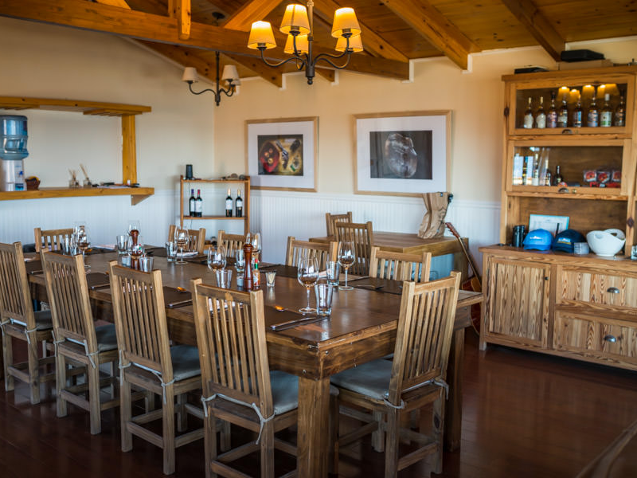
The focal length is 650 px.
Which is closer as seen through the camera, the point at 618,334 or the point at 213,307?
the point at 213,307

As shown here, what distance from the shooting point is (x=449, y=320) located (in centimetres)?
300

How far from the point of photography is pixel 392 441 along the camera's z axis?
283 centimetres

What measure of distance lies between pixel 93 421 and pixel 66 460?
332 millimetres

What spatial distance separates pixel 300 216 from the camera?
7.41 m

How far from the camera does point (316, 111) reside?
712 centimetres

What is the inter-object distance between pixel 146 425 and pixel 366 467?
4.32 feet

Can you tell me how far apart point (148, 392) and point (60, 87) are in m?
4.05

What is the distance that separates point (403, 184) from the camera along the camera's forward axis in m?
6.43

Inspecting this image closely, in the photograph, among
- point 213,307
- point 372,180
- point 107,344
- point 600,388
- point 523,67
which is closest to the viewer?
point 213,307

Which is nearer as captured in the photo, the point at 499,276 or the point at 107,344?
the point at 107,344

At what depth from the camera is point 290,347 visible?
2.68 metres

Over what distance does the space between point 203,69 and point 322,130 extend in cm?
173

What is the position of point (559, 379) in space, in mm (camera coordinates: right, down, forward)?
(1682, 981, 4547)

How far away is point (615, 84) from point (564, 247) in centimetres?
124

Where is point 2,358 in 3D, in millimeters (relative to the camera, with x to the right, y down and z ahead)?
(-2149, 816, 4415)

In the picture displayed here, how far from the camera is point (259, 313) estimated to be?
2.56 meters

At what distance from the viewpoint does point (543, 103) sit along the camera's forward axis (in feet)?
16.8

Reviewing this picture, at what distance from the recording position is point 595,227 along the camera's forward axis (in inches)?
207

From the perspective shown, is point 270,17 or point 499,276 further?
point 270,17

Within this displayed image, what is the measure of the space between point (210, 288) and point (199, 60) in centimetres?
550

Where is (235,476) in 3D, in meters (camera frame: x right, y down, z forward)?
(-0.36, 1.02, 2.80)

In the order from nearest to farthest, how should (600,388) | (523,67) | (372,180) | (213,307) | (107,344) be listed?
1. (213,307)
2. (107,344)
3. (600,388)
4. (523,67)
5. (372,180)
